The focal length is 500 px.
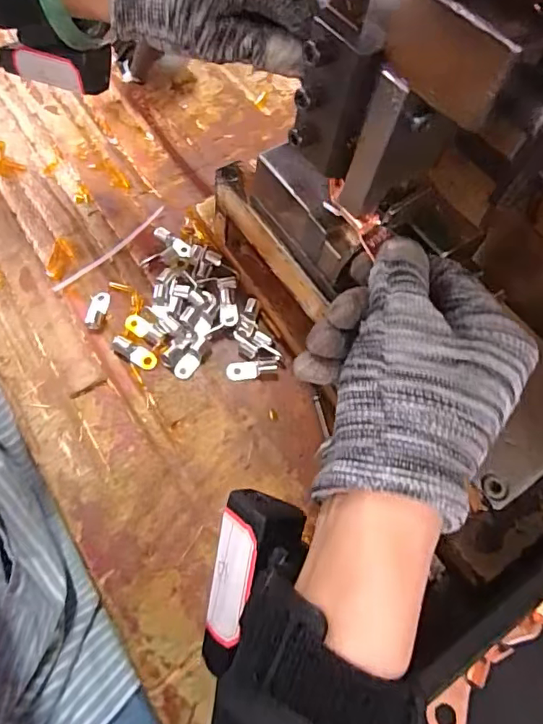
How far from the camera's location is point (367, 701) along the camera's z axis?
0.540 ft

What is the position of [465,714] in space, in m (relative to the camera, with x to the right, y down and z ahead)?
(0.091, 0.166, 0.288)

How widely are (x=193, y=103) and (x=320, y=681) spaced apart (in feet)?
1.484

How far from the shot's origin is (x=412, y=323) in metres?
0.185

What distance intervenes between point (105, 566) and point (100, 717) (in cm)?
20.5

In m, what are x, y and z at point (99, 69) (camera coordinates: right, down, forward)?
(-0.111, -0.191, 0.286)

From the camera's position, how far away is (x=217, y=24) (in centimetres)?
22.5

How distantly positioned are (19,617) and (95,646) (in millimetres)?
96

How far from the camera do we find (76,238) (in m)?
0.373

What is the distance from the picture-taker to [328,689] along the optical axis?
0.168 meters

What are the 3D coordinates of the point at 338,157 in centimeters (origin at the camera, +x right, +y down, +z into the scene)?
(2.8, -8.7, 20.2)

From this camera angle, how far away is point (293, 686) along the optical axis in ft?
0.564

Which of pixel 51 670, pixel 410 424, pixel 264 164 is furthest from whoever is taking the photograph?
pixel 51 670

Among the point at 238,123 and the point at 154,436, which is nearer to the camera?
the point at 154,436

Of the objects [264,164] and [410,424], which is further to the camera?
[264,164]

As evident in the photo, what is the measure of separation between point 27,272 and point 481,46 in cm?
33.1

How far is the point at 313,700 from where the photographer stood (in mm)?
168

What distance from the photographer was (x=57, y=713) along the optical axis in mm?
401

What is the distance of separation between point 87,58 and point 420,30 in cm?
22.5

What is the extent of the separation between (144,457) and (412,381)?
198mm

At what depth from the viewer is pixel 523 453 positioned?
0.259 metres

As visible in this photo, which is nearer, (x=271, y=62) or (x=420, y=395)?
(x=420, y=395)

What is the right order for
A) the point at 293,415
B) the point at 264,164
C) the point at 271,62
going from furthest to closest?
the point at 293,415 > the point at 264,164 > the point at 271,62
